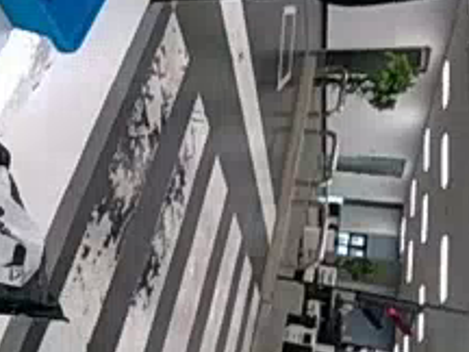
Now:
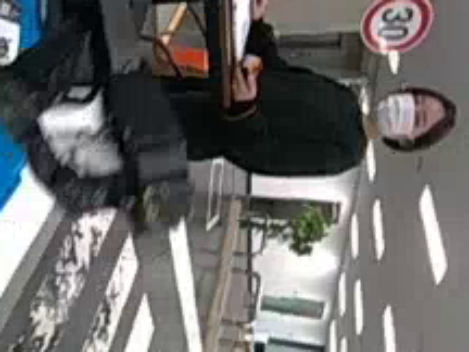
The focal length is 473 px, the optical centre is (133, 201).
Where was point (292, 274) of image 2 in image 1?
[370, 133]
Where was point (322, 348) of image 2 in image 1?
[401, 206]
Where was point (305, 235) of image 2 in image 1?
[387, 88]
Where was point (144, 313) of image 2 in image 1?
[217, 175]
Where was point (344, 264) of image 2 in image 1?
[430, 117]
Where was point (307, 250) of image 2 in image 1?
[389, 104]
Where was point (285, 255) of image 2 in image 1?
[364, 112]
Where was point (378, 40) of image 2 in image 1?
out of view
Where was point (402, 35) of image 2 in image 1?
out of view
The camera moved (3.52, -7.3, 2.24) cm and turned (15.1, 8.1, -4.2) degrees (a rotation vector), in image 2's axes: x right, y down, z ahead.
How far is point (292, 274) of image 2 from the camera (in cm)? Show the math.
In image 1: (370, 133)
Lens distortion: small
Corrected for the turn = (370, 133) rotated by (-15.1, -8.1, 4.2) degrees = (291, 273)
Shift in x = 291 - 292 = -1 px, too small to triangulate
Depth: about 1020.0 cm
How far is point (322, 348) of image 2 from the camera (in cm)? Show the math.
In image 1: (401, 206)
Lens distortion: small
Corrected for the turn = (401, 206) rotated by (-15.1, -8.1, 4.2) degrees = (322, 347)
Shift in y = 347 - 348 = -1 px, too small to triangulate
Depth: about 1060.3 cm
